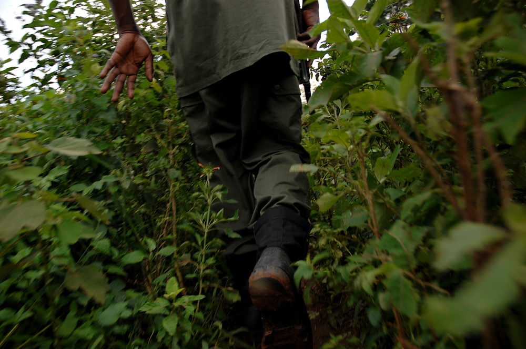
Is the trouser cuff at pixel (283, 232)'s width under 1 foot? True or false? true
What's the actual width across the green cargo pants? Probably around 1 foot.
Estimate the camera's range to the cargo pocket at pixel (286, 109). Close to 6 feet.
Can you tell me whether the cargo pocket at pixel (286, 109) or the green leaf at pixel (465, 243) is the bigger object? In real life, the cargo pocket.
